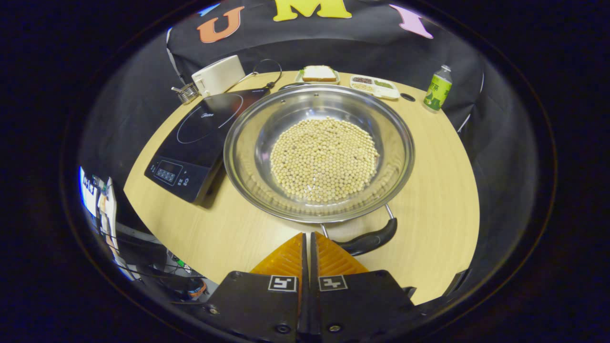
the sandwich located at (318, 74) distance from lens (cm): 40.8
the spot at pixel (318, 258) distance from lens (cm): 9.7
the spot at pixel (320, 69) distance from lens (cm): 42.8
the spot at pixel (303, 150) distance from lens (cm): 26.0
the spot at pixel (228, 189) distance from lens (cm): 25.2
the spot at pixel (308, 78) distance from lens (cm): 39.6
